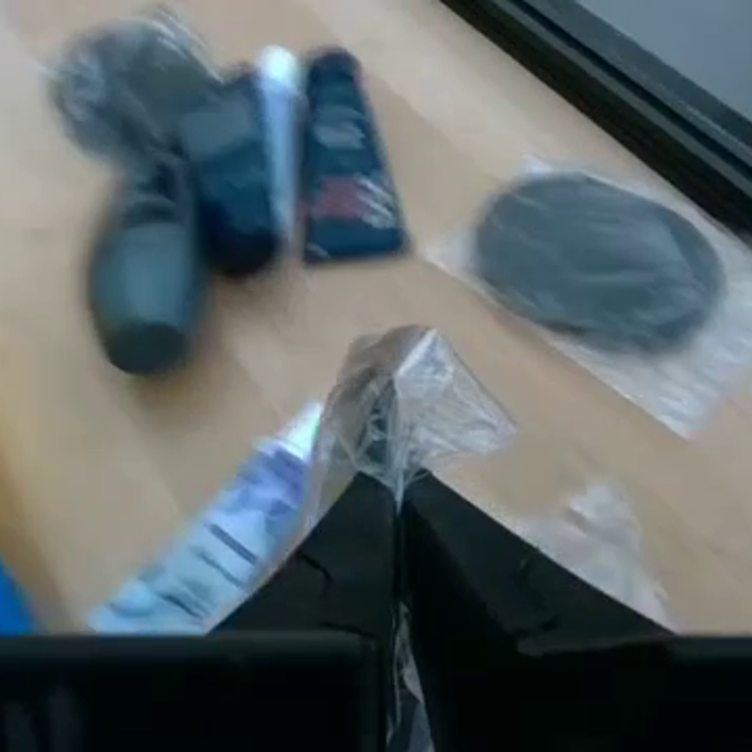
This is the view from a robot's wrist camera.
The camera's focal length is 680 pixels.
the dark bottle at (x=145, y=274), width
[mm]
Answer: 39 millimeters.
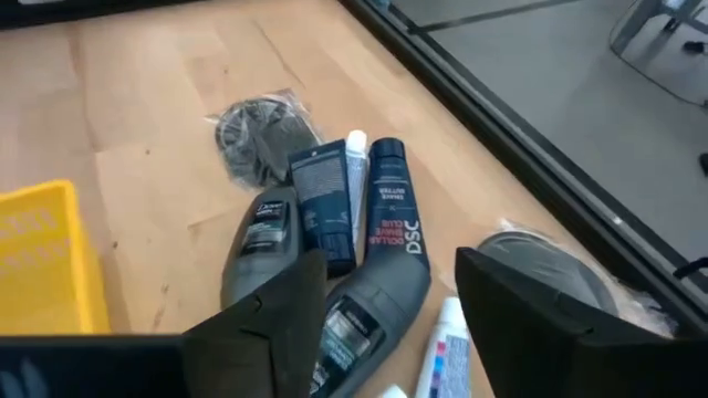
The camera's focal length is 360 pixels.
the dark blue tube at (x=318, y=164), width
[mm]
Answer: 33 millimeters.
